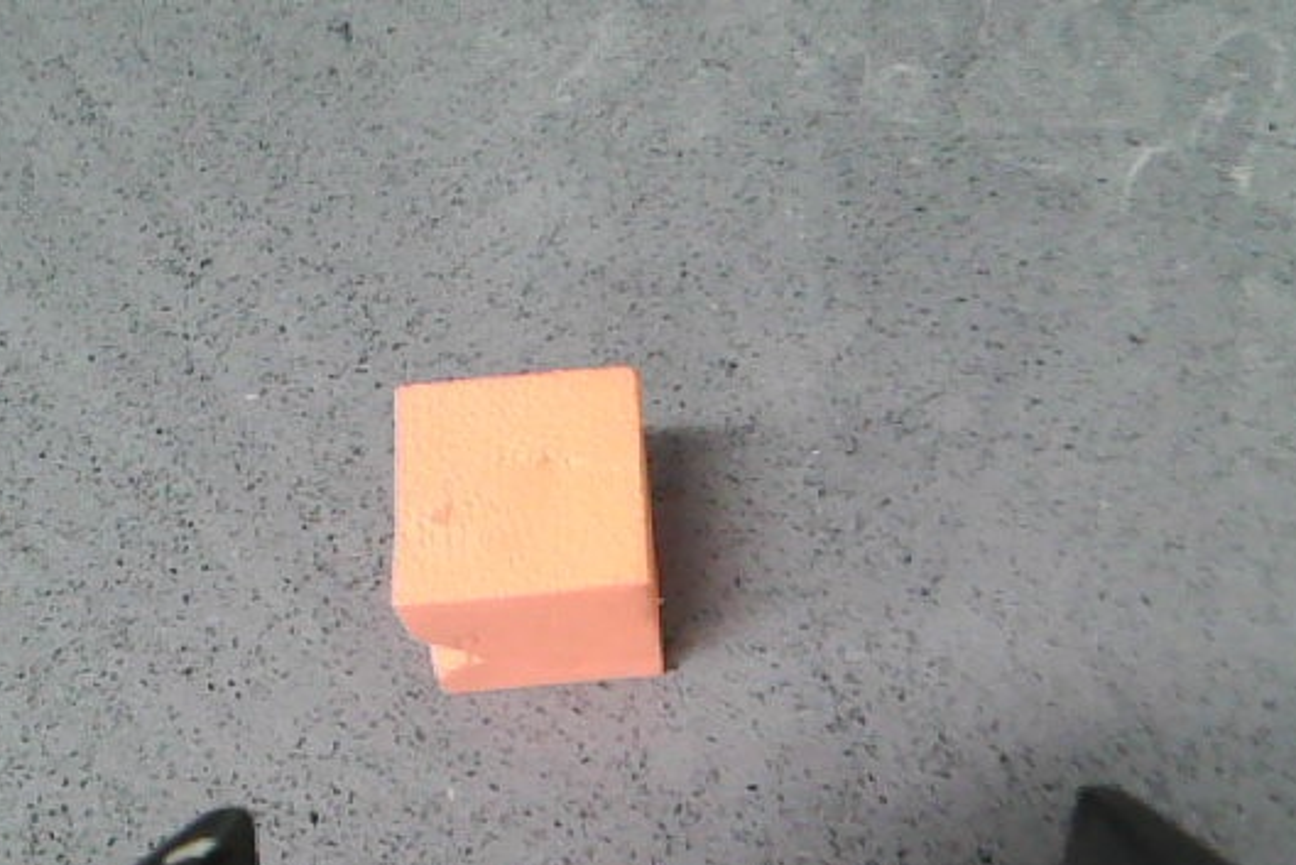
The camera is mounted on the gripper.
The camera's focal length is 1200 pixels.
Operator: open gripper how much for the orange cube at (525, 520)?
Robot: Roughly 2.3 inches.
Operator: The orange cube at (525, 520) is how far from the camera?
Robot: Roughly 10.9 inches.
